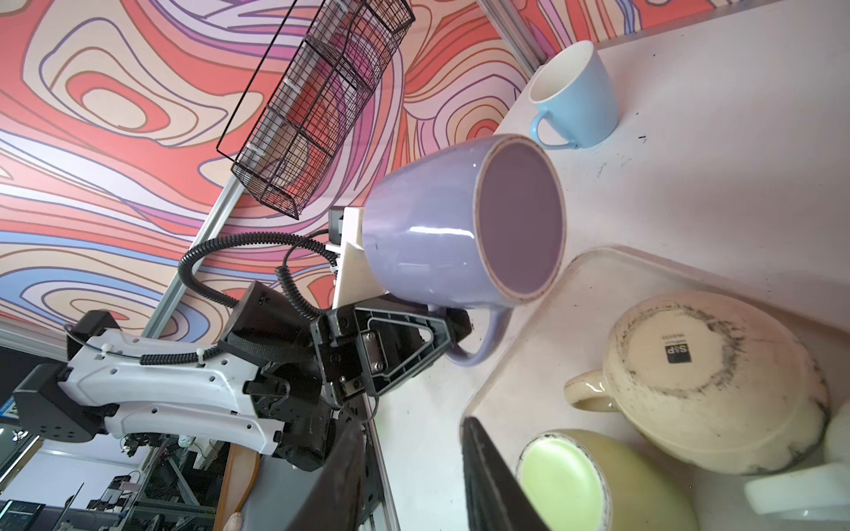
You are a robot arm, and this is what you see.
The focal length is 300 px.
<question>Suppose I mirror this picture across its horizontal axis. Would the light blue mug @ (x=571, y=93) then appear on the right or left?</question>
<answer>right</answer>
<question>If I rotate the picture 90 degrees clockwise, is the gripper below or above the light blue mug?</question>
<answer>above</answer>
